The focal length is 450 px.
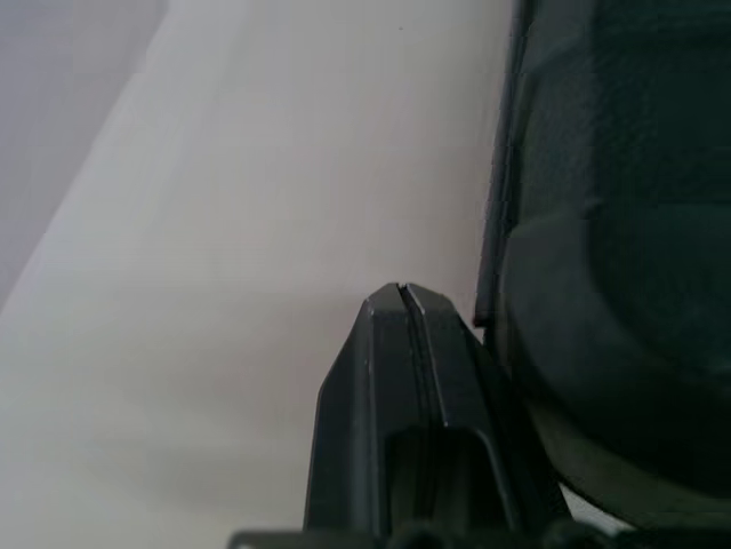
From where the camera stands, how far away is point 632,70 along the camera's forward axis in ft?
0.21

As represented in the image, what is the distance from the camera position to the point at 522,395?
2.67 inches

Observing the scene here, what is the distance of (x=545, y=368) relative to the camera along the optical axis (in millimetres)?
66

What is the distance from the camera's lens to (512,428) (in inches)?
2.41

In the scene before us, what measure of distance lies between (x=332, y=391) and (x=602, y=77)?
0.203 feet

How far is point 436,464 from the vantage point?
6.1 cm

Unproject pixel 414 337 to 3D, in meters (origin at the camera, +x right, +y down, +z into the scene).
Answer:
(0.008, 0.009, 0.070)

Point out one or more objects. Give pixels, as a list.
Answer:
- case wall [617, 286]

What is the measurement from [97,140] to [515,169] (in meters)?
0.17

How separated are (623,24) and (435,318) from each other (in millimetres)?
54

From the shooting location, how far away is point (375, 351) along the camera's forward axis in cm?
6.6

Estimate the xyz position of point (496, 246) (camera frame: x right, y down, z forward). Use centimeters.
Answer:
(2.5, -0.6, 8.8)

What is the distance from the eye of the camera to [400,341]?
0.07 metres

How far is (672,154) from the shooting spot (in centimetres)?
6.1

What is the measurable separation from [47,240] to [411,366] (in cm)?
15.7
